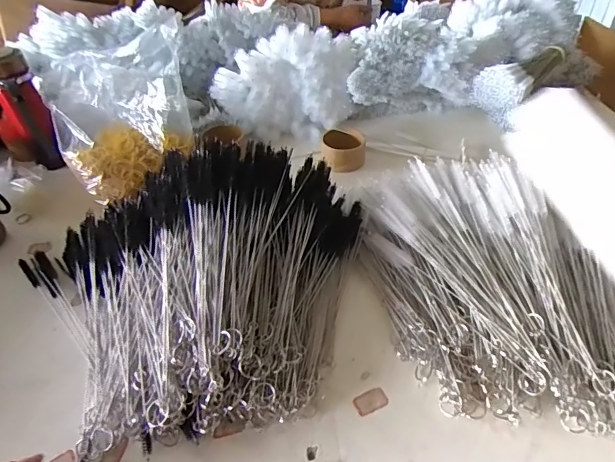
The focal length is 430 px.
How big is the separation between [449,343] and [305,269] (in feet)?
0.633

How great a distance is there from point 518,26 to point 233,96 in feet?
1.892

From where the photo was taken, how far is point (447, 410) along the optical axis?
17.64 inches

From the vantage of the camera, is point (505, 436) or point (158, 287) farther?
point (158, 287)

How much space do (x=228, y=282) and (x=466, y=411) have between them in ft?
0.974

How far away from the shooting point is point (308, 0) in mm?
1167

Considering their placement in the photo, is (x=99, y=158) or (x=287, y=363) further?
(x=99, y=158)

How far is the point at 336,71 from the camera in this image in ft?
2.634

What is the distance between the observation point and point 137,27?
85.3 centimetres

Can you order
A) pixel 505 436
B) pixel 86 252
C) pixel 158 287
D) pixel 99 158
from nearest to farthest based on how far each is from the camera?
pixel 505 436
pixel 158 287
pixel 86 252
pixel 99 158

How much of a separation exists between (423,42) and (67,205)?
0.725 m

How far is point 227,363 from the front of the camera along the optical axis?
0.451 m

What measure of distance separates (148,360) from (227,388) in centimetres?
8.9

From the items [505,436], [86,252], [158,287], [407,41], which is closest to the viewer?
[505,436]

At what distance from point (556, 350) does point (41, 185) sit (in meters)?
0.833

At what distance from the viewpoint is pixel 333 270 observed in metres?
0.568

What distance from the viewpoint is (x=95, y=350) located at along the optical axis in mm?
490

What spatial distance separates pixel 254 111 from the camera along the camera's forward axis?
0.813m

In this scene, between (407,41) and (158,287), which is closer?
(158,287)

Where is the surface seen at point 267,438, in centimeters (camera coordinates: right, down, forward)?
(-4.2, 21.8, 44.9)

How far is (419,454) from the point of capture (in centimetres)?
42.6

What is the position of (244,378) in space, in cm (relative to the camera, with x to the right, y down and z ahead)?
(-6.7, 15.7, 45.5)

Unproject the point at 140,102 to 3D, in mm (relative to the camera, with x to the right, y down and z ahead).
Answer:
(-267, -206, 693)
